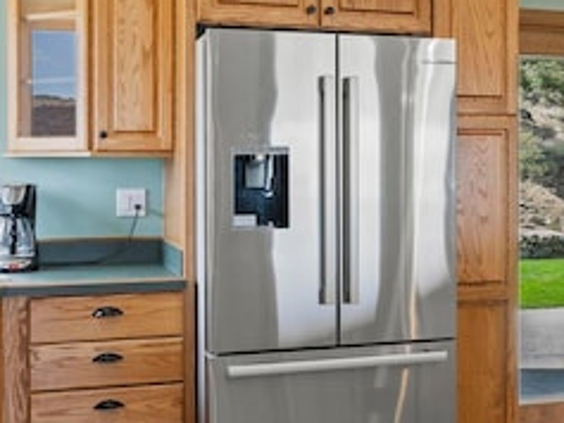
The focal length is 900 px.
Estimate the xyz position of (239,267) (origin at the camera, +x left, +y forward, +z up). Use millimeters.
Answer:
(139, 3043, -184)

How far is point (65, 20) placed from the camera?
11.2 ft

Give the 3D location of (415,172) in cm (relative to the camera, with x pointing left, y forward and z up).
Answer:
(-48, 319, 14)

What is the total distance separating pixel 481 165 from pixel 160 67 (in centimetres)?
129

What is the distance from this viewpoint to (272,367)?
307cm

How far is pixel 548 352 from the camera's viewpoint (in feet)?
14.3

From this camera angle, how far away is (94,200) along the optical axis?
3710 millimetres

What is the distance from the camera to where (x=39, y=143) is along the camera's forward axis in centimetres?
344

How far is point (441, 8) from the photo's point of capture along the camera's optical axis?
133 inches

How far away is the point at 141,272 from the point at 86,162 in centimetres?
55

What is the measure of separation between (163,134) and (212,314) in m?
0.76

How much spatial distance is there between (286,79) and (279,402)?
1.10 meters

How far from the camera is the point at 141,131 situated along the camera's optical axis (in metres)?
3.40

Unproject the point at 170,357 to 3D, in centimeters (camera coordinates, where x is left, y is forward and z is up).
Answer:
(39, 324, -51)

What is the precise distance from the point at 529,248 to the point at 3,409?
2488mm

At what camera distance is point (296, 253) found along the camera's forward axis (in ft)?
10.1

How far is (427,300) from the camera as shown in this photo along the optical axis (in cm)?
321

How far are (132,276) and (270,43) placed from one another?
97cm
